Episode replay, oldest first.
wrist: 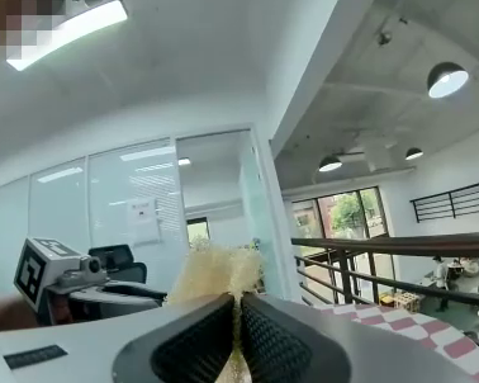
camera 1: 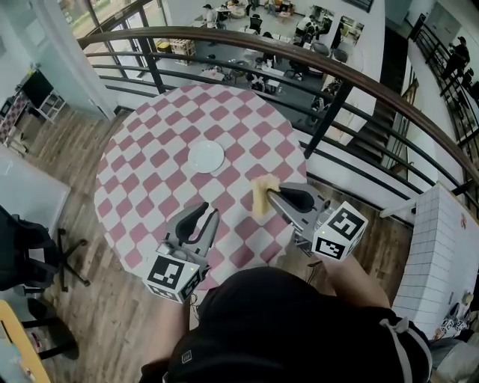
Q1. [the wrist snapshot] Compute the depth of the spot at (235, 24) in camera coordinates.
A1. ~1.64 m

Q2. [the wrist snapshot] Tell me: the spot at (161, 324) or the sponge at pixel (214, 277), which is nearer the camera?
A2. the spot at (161, 324)

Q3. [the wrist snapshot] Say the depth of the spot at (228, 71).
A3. ~2.21 m

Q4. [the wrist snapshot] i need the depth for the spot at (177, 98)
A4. ~2.08 m

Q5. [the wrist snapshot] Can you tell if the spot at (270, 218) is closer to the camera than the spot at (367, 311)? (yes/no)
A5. no

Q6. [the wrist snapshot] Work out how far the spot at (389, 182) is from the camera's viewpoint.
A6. ~5.03 m

